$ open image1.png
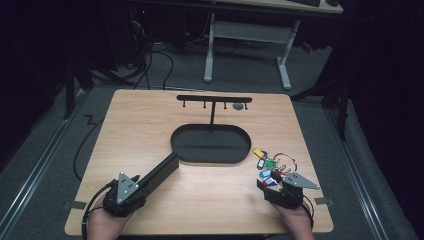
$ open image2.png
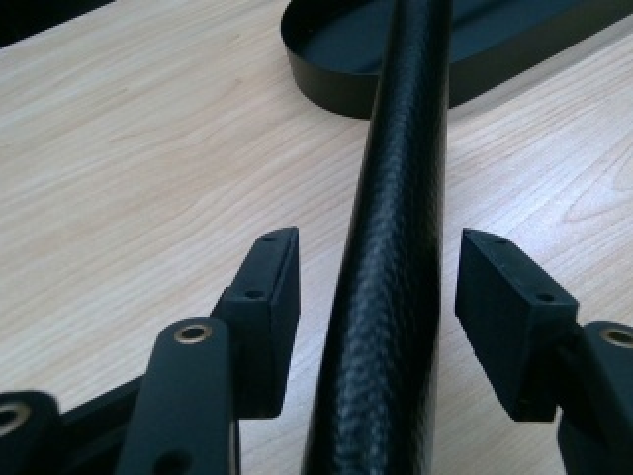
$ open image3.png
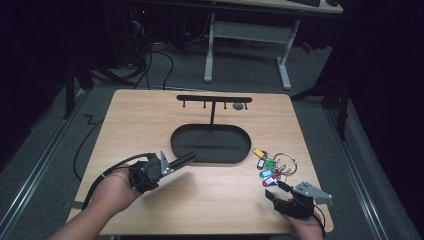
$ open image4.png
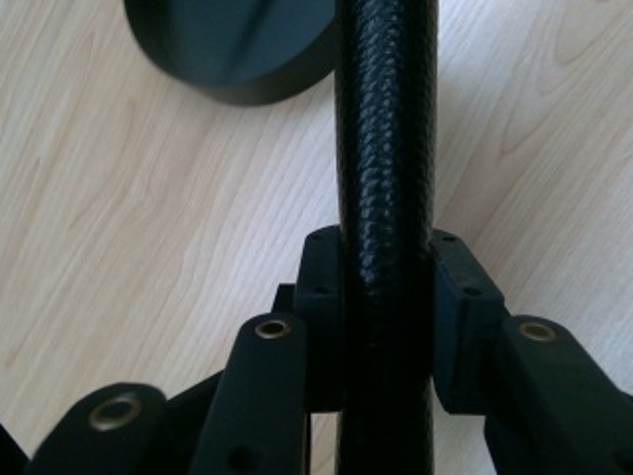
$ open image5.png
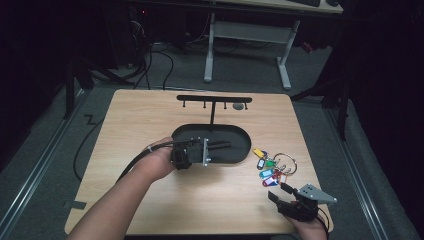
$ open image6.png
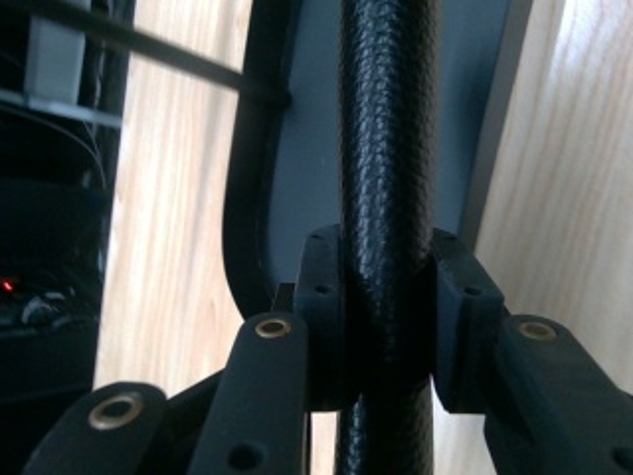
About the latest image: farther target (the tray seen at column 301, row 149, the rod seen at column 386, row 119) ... the tray
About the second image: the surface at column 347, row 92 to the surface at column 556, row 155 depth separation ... 3.5 cm
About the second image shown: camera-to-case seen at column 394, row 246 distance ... 8.5 cm
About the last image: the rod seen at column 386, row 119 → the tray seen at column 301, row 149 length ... 18.9 cm
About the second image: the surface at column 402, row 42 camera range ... 14.4 cm
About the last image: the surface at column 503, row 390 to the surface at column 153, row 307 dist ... 36.8 cm
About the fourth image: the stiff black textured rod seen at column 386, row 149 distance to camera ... 8.7 cm
